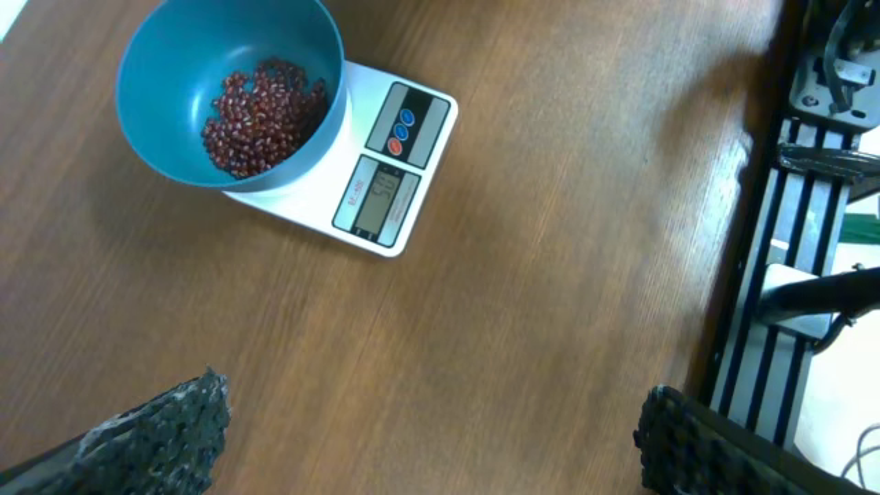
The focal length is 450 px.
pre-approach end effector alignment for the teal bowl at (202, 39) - 7.7 inches left / 2.6 inches up
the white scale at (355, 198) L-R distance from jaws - 2.8 inches left
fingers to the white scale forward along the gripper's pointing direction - 11.2 inches
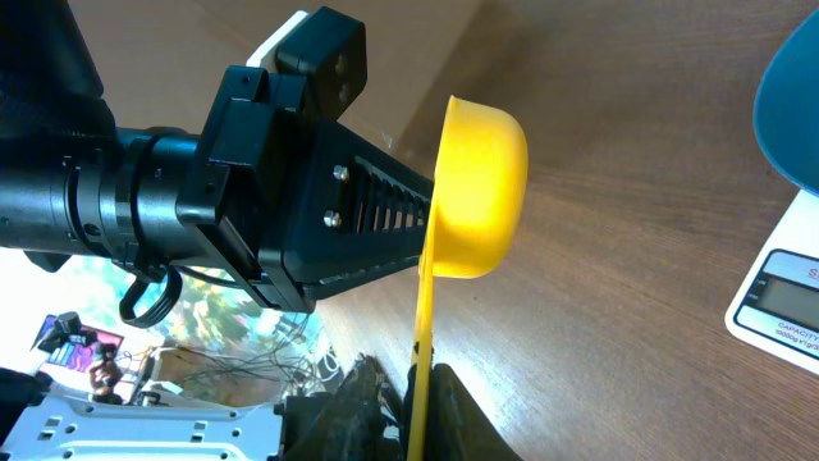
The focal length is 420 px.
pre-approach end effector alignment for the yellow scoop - 0.9 inches right / 1.4 inches up
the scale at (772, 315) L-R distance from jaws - 9.1 inches right
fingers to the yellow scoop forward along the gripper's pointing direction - 2.0 inches
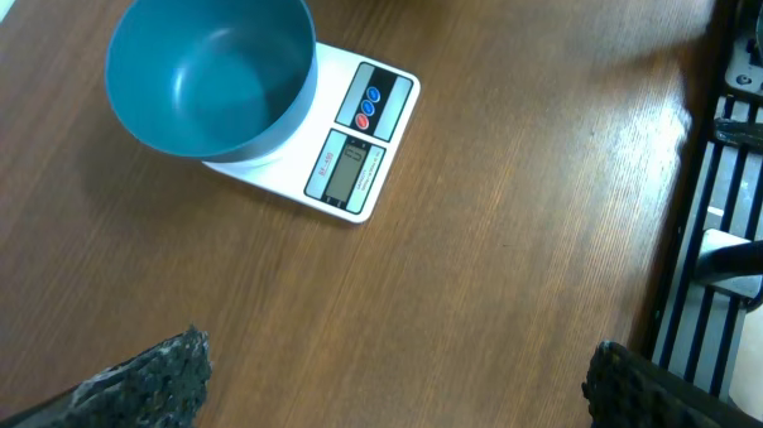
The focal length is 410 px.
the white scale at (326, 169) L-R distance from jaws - 2.8 inches left
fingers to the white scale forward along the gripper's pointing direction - 11.2 inches
